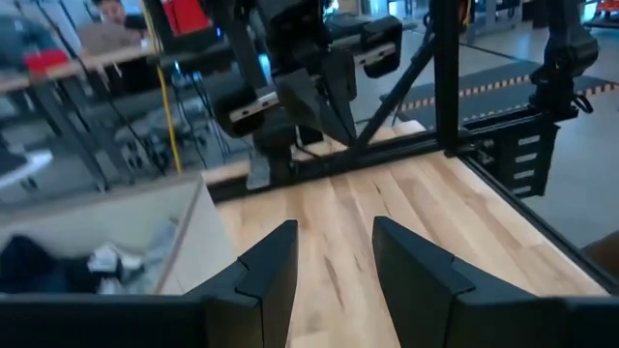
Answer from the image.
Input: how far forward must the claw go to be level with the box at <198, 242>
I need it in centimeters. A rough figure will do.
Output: 17 centimeters.
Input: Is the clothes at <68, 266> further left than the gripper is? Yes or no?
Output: Yes.
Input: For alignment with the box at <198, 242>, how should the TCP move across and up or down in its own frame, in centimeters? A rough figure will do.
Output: 12 centimeters left; 11 centimeters down.
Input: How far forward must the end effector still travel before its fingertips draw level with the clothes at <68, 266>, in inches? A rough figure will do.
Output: 8 inches.
